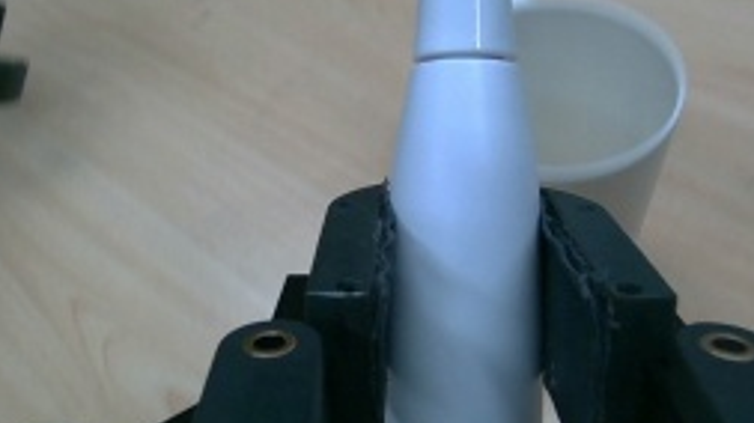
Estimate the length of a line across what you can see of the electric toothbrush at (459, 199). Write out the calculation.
Physical size ≈ 2.1 cm
Endpoints: (391, 199), (537, 199)
Size in the image = 537 - 391 = 146 px
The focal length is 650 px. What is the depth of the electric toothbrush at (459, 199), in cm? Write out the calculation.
Distance from the camera = focal length · physical size / size in the image = 650 · 2.1 / 146 = 9.3 cm
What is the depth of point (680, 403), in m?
0.07
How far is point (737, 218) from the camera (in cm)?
26.9
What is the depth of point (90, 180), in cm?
33.5
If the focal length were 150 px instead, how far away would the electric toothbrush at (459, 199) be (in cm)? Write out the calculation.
Distance from the camera = focal length · physical size / size in the image = 150 · 2.1 / 146 = 2.2 cm
